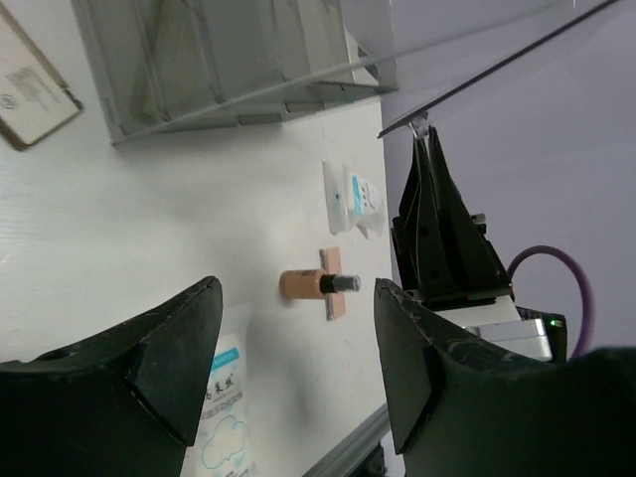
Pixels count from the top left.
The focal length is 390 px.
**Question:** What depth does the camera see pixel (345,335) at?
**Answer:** 0.620 m

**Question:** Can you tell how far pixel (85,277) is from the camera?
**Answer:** 0.273 m

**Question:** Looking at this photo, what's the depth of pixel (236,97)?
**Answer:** 0.240 m

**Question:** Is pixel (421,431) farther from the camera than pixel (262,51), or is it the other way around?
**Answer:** pixel (262,51)

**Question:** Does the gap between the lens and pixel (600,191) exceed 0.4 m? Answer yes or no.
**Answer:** yes

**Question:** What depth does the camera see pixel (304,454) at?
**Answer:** 0.496 m

